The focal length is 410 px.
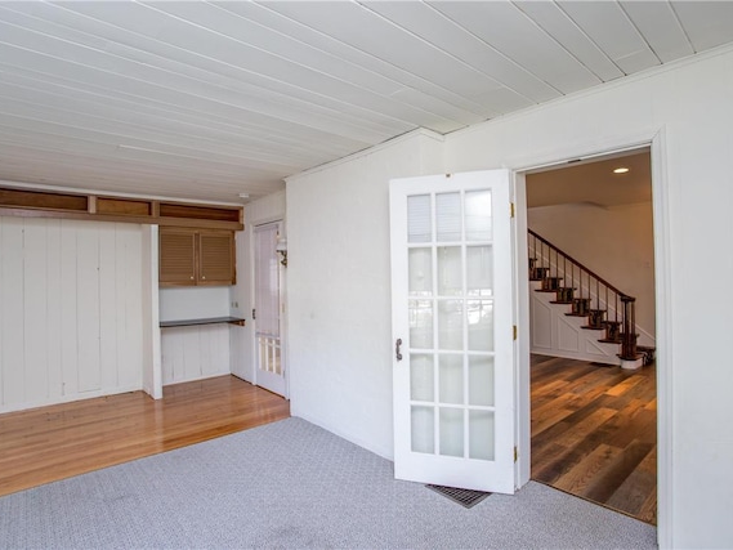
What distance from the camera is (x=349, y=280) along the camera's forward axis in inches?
141

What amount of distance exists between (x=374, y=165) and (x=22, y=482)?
353cm

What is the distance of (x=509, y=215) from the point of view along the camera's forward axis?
2647 millimetres

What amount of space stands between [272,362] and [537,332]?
4.85 m

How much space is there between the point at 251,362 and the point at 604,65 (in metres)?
5.07

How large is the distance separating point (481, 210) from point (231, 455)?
2.75 m

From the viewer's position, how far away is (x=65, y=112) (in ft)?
8.30

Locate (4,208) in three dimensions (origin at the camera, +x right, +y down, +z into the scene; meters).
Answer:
(-3.74, -0.69, 4.30)

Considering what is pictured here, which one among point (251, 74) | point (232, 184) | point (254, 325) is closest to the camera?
point (251, 74)

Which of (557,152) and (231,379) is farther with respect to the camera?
(231,379)

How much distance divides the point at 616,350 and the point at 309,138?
6009mm

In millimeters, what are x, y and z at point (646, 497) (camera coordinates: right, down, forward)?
(1789, 1426, 2603)

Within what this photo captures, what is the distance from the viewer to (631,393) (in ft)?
15.9

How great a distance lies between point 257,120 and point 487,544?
114 inches

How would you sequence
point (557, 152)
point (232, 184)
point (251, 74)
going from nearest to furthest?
point (251, 74), point (557, 152), point (232, 184)

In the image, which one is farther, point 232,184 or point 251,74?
point 232,184

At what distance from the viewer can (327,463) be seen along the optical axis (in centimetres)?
320

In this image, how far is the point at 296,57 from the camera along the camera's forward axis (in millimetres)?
1956

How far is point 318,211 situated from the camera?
3947mm

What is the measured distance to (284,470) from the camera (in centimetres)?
309

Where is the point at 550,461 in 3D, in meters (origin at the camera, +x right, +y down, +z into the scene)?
(1.42, 1.44, 3.16)

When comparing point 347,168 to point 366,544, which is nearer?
point 366,544

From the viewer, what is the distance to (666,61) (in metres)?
2.04
